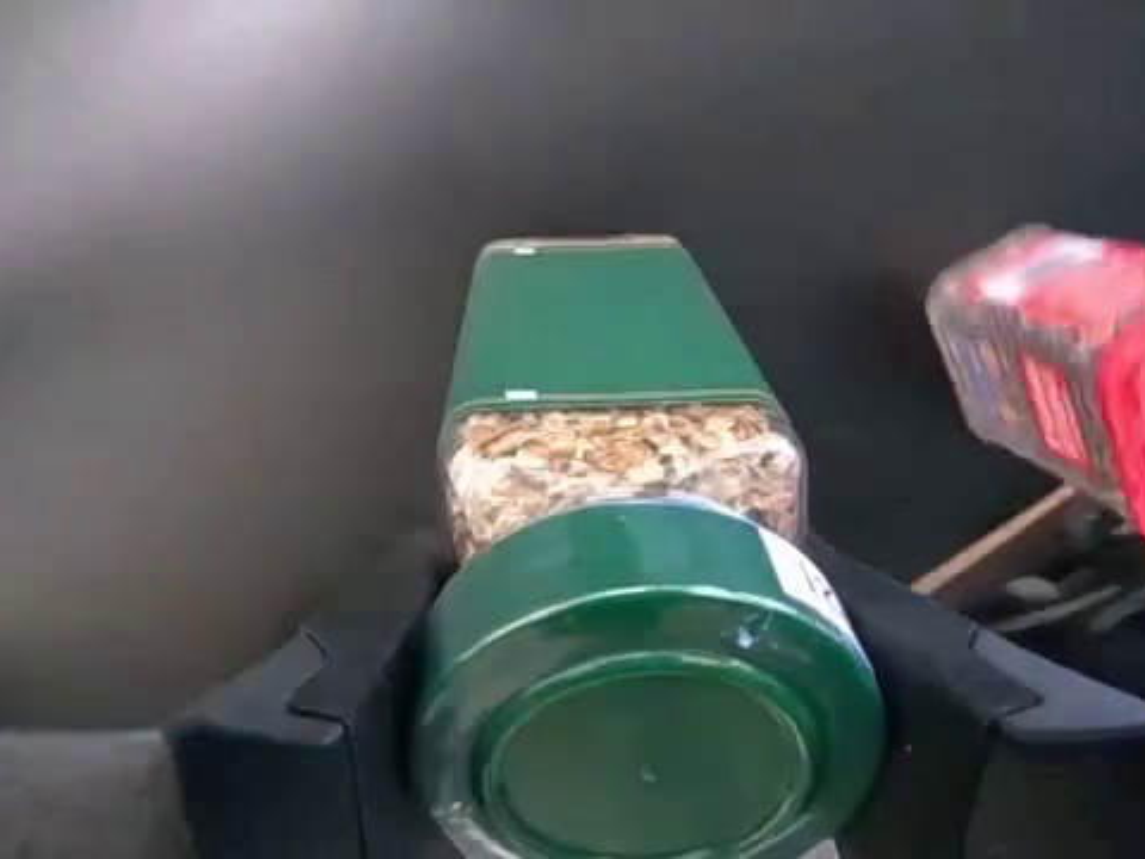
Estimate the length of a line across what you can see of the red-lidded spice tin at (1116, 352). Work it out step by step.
Real span ≈ 7.0 cm
Opposite edges: (1095, 497), (1132, 244)
Span in pixels = √((1132 − 1095)² + (497 − 244)²) = 256 px
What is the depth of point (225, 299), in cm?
22.9
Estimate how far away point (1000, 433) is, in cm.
25.1
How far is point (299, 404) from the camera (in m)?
0.24
